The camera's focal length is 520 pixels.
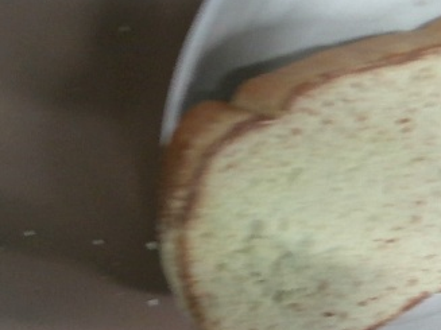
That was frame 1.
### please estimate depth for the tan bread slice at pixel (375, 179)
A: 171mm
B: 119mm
A: 171mm

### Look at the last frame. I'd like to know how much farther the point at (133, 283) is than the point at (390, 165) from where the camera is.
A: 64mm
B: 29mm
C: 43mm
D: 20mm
C: 43mm

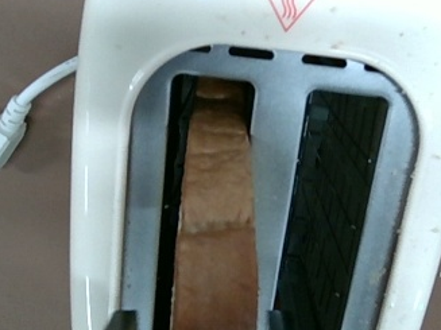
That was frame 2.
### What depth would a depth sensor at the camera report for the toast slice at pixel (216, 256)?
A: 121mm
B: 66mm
A: 121mm

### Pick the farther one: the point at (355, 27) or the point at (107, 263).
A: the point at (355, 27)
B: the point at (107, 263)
B: the point at (107, 263)

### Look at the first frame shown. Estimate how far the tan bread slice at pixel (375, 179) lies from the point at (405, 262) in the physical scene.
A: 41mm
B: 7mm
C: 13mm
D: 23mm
A: 41mm

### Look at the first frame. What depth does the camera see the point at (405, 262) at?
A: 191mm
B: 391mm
A: 191mm

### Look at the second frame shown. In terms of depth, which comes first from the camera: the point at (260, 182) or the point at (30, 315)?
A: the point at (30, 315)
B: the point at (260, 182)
B: the point at (260, 182)

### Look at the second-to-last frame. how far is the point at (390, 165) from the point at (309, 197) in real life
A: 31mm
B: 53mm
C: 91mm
A: 31mm

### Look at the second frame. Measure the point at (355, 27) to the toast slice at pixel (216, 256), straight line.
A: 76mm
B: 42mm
A: 76mm

